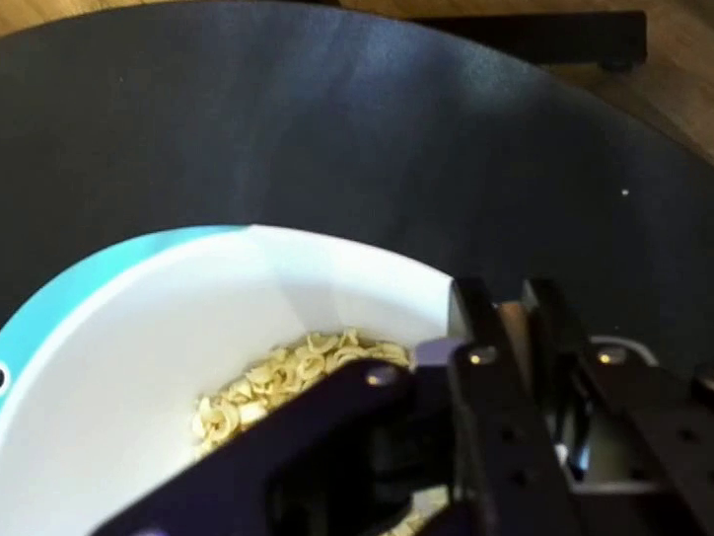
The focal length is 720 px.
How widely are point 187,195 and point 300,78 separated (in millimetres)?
109

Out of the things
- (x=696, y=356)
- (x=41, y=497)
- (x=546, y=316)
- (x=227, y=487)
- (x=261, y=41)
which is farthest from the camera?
(x=261, y=41)

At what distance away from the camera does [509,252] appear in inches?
17.67

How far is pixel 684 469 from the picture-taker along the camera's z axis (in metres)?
0.089

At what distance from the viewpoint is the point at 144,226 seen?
1.627 ft

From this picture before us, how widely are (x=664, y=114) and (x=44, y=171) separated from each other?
3.281 feet

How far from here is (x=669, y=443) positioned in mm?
95

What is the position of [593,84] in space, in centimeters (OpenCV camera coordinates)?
(39.5, -30.7, 119.5)

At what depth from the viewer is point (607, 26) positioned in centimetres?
113.6

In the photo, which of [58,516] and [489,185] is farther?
[489,185]

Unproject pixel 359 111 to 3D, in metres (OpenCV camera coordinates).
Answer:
(0.002, -0.103, 0.472)

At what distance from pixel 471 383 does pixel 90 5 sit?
4.789 ft

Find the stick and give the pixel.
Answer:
(513, 323)

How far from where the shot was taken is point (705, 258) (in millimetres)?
425

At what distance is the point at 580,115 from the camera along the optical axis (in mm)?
444

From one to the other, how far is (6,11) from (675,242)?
1.395 metres

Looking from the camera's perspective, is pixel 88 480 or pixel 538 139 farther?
pixel 538 139

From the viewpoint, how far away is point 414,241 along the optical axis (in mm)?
461

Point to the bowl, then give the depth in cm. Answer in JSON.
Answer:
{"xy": [70, 501], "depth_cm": 35.7}
